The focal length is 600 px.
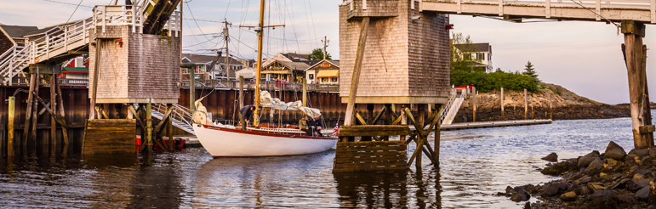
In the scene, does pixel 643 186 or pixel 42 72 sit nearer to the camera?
pixel 643 186

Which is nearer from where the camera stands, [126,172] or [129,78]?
[126,172]

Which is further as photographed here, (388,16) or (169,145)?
(169,145)

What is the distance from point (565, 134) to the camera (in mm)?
50281

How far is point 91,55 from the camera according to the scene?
100ft

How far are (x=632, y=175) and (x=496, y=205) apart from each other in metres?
3.99

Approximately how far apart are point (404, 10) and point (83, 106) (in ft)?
76.2

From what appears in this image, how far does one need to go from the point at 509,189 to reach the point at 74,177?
15.2m

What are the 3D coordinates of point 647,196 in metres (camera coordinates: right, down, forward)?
(7.37, 2.13, 13.81)

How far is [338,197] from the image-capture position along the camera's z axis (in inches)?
685

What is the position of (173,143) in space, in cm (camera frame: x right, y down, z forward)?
(-856, 214, 3316)

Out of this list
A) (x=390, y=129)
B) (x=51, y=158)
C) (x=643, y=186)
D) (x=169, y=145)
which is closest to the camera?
(x=643, y=186)

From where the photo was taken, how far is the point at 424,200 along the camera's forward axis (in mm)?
16984

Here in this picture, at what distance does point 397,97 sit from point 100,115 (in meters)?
17.0

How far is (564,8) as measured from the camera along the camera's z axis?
20.8 meters

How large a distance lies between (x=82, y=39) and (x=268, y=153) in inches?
450

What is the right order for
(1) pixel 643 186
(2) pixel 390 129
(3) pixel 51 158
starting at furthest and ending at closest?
(3) pixel 51 158 → (2) pixel 390 129 → (1) pixel 643 186

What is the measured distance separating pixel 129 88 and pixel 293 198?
1551cm

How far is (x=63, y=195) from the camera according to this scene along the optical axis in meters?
17.6

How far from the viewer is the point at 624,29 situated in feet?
64.1

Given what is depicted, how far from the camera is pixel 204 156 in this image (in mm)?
30047

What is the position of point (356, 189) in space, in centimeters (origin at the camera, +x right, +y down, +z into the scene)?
(90, 266, 1862)

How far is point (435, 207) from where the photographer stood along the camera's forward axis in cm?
1577
